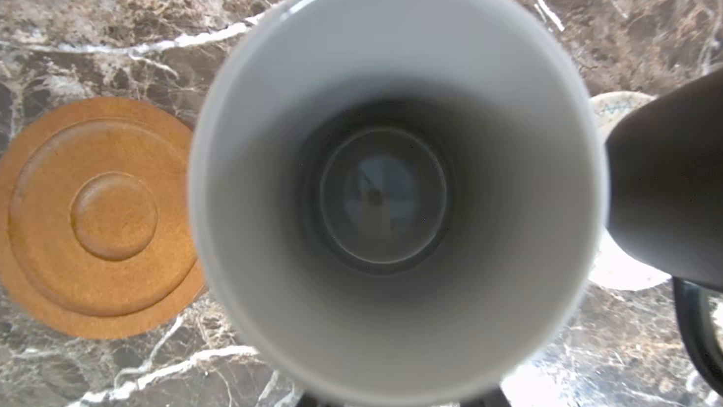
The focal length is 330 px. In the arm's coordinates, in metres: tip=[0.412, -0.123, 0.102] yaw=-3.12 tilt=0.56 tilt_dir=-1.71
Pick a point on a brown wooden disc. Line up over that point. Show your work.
Brown wooden disc: pixel (88, 240)
Going straight down, the gripper lands at: (385, 299)
Gap right in the picture ≈ -0.146 m
Gap up in the picture ≈ 0.033 m
Picture right, in the arm's axes = (cos(yaw), sin(yaw)) = (cos(-3.12), sin(-3.12)) = (-1.000, -0.022)
Picture up, in the arm's axes = (-sin(yaw), cos(yaw)) = (0.022, -1.000)
Move = gap right × picture right + gap up × picture up = -0.146 × (-1.000, -0.022) + 0.033 × (0.022, -1.000) = (0.147, -0.030) m
New position = tip + move = (0.412, -0.123) + (0.147, -0.030) = (0.559, -0.153) m
Length of the move = √(0.147² + (-0.030)²) = 0.150 m
Lined up to begin with (within 0.02 m)? 0.150 ≥ 0.02, so no
